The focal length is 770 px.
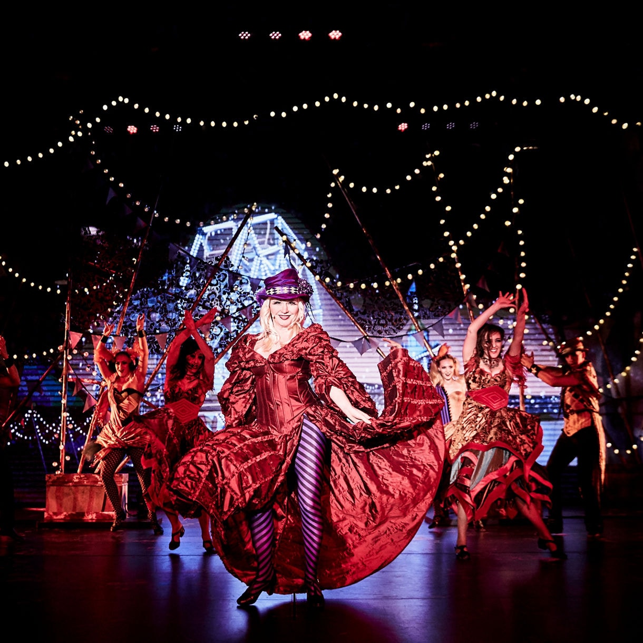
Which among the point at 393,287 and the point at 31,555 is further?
the point at 393,287

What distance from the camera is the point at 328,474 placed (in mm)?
3586

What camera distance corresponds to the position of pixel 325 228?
9266mm

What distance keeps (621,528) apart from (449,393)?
181cm

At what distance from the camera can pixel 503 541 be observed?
18.6 ft

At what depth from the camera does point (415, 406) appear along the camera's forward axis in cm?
346

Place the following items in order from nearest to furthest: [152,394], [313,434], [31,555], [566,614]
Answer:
[566,614], [313,434], [31,555], [152,394]

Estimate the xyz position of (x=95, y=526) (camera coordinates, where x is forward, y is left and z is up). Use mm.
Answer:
(7176, 2110, -1918)

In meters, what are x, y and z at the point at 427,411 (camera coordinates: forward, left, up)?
(3.49, -0.48, -0.41)

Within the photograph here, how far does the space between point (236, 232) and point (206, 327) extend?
4.56 feet

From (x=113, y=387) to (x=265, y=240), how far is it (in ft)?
10.3

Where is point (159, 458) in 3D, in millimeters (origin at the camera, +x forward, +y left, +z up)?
(5375, 1134, -957)

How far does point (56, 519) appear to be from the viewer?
7266 mm

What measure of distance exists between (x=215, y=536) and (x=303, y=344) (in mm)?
974

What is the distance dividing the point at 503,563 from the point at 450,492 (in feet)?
2.03

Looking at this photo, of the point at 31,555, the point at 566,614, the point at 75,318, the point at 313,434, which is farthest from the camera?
the point at 75,318

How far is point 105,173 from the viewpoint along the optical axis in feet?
26.1

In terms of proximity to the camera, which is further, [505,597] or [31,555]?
[31,555]

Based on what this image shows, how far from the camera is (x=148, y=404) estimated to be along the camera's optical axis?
890 centimetres

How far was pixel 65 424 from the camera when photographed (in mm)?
7645

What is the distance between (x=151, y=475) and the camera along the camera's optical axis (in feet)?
19.3

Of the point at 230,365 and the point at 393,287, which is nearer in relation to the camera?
the point at 230,365

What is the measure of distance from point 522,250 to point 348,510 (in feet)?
19.8
